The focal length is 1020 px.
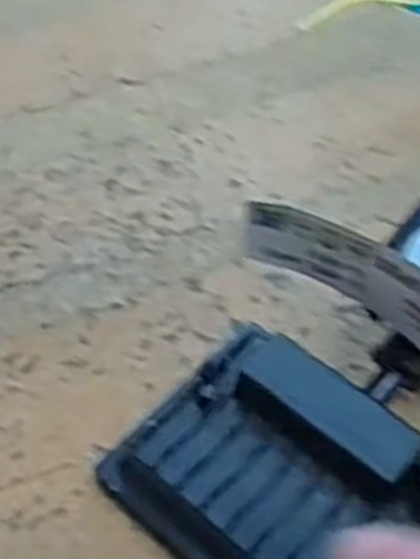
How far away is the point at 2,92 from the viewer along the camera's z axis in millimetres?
433

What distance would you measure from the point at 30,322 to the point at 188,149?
97 mm

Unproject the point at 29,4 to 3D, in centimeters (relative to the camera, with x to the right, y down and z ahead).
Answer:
(-8.5, -12.9, 47.4)

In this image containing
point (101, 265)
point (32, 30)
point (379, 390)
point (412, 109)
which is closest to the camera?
point (379, 390)

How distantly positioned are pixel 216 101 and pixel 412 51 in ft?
0.284

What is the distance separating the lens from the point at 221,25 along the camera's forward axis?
0.449 m

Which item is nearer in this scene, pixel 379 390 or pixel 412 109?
pixel 379 390

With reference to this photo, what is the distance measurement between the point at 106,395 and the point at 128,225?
2.88 inches

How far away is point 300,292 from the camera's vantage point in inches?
14.13

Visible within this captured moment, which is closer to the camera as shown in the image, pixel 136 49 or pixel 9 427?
pixel 9 427

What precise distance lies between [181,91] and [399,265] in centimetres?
19.9

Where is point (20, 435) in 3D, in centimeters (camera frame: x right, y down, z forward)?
(-6.1, 5.0, 33.5)

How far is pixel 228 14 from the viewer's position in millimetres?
452

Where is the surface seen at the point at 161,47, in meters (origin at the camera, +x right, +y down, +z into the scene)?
(-0.021, -0.102, 0.442)

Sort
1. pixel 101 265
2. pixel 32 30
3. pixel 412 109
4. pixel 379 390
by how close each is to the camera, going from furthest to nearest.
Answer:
pixel 32 30, pixel 412 109, pixel 101 265, pixel 379 390

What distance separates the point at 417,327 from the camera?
0.855ft

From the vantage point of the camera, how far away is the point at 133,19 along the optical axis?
0.459 m

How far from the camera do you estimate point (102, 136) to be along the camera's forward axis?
1.357 ft

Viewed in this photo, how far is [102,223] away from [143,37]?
0.106 meters

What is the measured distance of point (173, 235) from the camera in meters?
0.380

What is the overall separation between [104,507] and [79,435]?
27 millimetres

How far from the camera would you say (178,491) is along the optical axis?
11.91 inches

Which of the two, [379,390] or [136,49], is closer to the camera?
[379,390]
